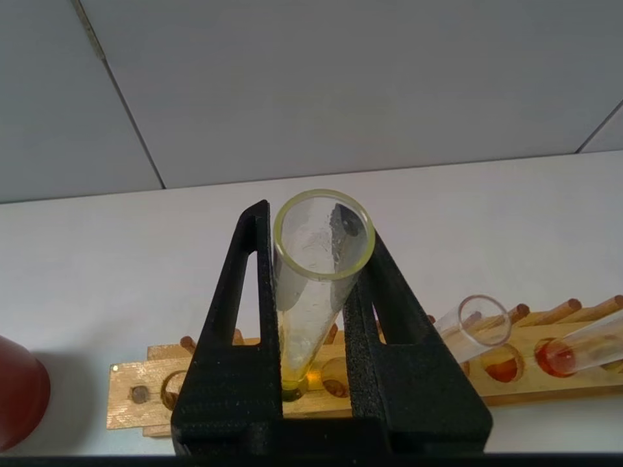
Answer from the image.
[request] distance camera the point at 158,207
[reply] 15.4 inches
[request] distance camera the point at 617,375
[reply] 9.5 inches
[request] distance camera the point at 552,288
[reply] 14.2 inches
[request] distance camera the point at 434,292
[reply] 14.0 inches
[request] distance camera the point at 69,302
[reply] 13.4 inches
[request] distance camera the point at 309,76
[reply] 11.9 inches
